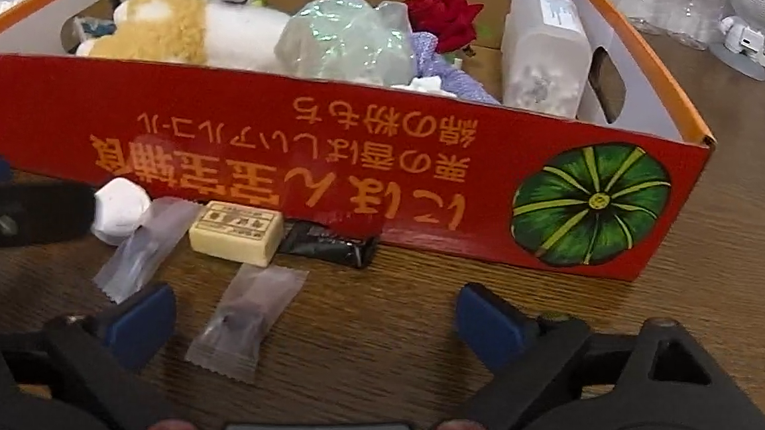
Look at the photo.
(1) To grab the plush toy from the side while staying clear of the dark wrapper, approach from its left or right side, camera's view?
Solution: Left.
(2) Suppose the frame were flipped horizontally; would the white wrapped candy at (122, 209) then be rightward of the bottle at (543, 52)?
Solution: Yes.
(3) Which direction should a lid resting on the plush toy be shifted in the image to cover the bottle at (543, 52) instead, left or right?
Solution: Right.
